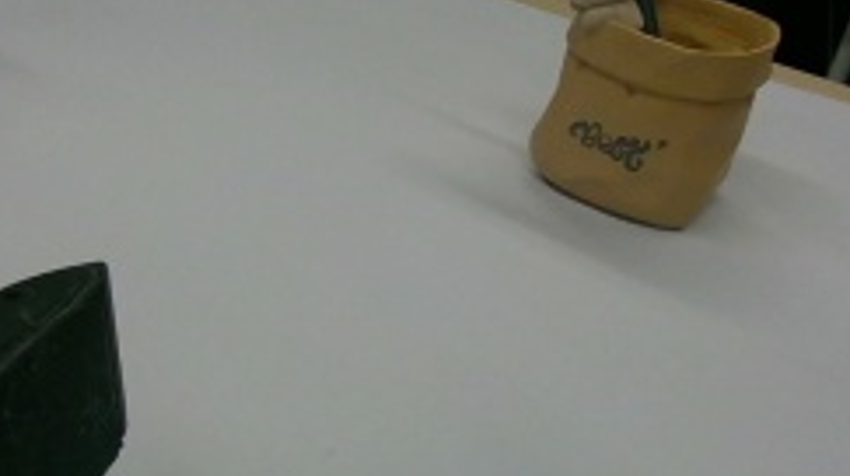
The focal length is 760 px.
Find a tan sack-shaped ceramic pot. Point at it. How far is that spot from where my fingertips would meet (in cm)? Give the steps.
Where the fingertips would meet: at (482, 284), depth ≈ 11.2 cm
Tan sack-shaped ceramic pot: at (638, 134), depth ≈ 28.8 cm
Forward = object depth − fingertip depth = 28.8 − 11.2 = 17.6 cm
Right of the fingertips ≈ 7.3 cm
Down from the fingertips ≈ -4.7 cm
Total distance = √(forward² + right² + down²) = √(17.6² + 7.3² + (-4.7)²) = 19.6 cm
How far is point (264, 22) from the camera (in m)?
0.463
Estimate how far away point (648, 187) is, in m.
0.298
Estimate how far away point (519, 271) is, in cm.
28.2
